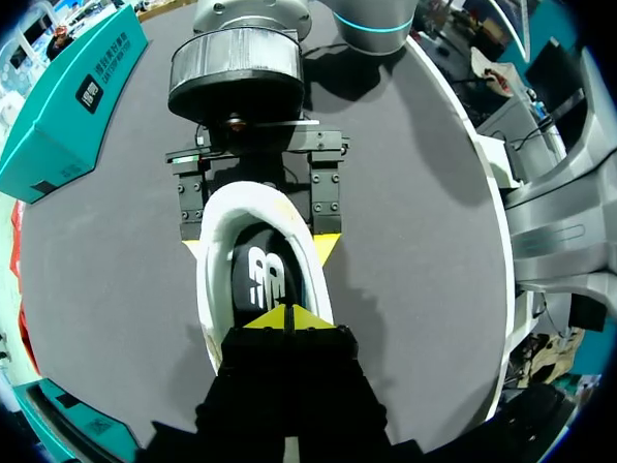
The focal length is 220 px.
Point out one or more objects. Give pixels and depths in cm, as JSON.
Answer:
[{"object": "dark insole", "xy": [261, 283], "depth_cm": 15.5}]

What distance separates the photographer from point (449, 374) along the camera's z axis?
202mm

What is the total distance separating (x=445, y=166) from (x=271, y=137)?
25.1cm

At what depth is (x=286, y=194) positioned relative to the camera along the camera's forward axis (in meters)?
0.22

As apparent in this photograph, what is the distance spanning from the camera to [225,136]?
0.443 feet

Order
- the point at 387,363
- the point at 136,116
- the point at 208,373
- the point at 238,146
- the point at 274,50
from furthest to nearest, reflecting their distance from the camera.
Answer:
the point at 136,116 → the point at 387,363 → the point at 208,373 → the point at 238,146 → the point at 274,50

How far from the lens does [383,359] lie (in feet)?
0.65

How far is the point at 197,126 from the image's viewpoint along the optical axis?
0.23m

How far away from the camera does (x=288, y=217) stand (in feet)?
0.36

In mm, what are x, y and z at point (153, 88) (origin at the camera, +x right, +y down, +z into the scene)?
(-252, -234, 232)

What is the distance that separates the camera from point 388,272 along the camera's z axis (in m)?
0.22

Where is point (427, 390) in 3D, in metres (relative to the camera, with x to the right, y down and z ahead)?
(0.156, 0.205, 0.195)

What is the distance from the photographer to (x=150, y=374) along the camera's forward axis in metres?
0.16

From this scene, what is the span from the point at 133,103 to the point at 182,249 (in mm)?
275

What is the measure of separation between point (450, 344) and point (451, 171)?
9.23 inches

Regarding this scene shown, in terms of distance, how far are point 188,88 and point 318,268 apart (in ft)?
0.36

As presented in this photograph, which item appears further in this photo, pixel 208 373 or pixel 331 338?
pixel 208 373

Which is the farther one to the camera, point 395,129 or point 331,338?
point 395,129
